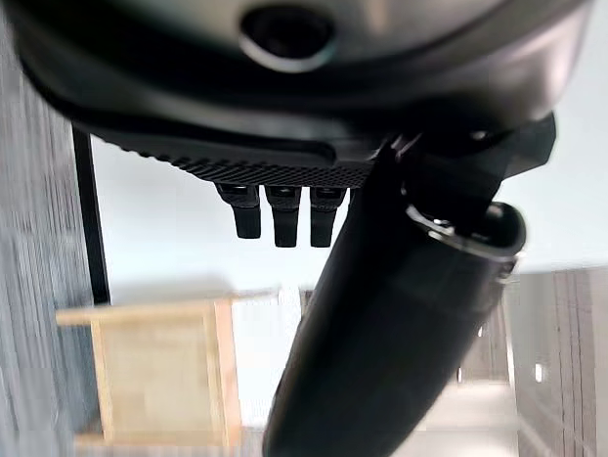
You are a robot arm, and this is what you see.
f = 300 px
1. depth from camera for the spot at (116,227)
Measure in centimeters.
92.2
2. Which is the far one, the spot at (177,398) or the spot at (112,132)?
spot at (177,398)
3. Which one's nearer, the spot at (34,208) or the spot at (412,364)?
spot at (412,364)
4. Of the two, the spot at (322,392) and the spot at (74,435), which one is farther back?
spot at (74,435)
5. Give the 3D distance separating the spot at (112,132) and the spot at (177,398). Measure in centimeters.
89.0
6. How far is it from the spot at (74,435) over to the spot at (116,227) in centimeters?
55.9
